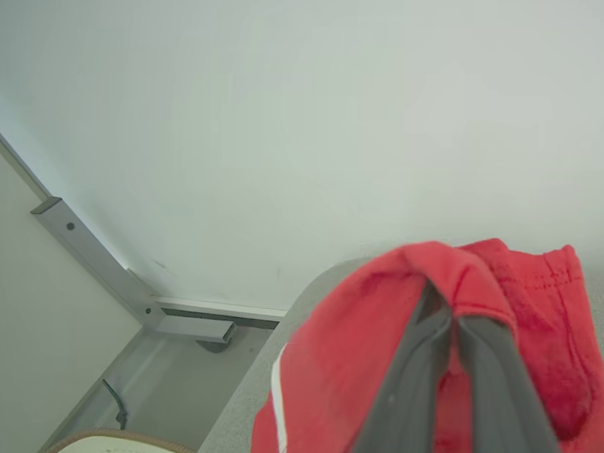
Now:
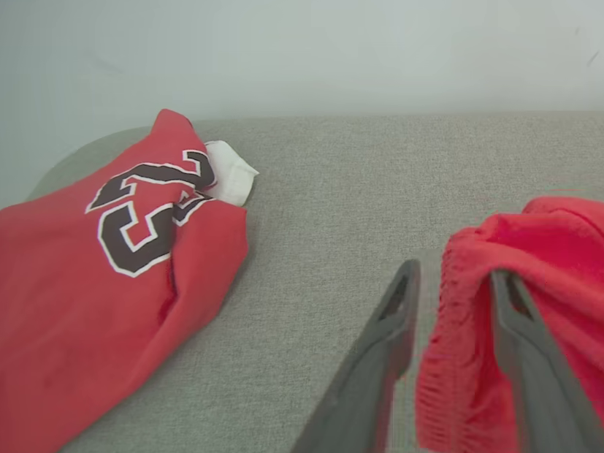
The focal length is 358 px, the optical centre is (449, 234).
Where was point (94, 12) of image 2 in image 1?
[385, 166]
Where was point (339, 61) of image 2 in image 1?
[560, 216]
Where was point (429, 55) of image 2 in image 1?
out of view
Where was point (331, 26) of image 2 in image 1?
[564, 191]
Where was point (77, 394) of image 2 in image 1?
out of view
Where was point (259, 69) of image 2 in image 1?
[491, 216]
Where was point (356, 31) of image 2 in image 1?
[584, 196]
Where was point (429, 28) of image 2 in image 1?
out of view
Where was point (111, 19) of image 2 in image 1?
[395, 172]
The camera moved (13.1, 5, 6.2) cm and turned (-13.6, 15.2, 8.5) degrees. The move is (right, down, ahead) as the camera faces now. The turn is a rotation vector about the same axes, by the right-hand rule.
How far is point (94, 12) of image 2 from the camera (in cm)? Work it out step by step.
Match in image 1: (385, 166)
Lens distortion: too large to triangulate
Depth ≈ 32.7 cm
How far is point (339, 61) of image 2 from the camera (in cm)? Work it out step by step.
Match in image 1: (560, 216)
Lens distortion: small
Without the rotation = (560, 216) rotated by (13.6, -15.2, -8.5) degrees = (454, 121)
Parallax in x = 454 - 339 = 115 px
Pixels from centre = 454 - 449 = 5 px
Depth = (focal length · move right - pixels from centre · move ahead) / parallax = (358 · 13.1 - 5 · 6.2) / 115 = (4689.8 - 31) / 115 = 4658.8 / 115 = 40.5 cm
